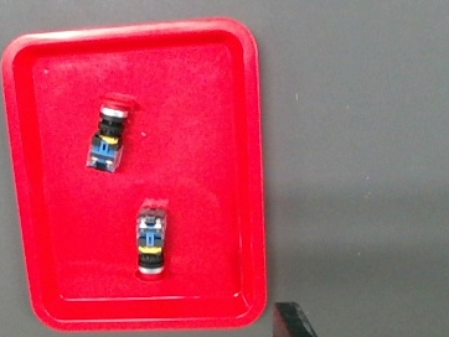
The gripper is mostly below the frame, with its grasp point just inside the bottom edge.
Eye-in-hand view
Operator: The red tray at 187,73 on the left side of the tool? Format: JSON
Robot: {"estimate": false}
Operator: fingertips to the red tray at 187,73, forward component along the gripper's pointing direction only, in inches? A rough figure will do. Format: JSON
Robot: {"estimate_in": 14}
